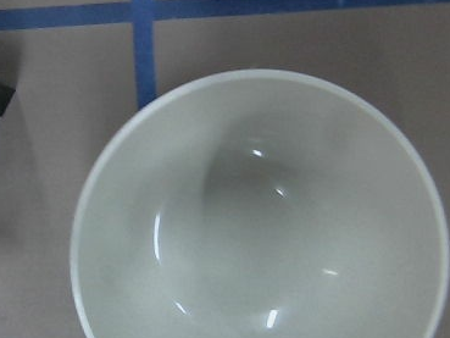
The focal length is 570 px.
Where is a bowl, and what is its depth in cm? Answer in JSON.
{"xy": [261, 242], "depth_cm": 29.6}
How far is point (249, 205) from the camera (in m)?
0.29
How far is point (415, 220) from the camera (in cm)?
23.7
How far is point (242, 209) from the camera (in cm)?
29.3
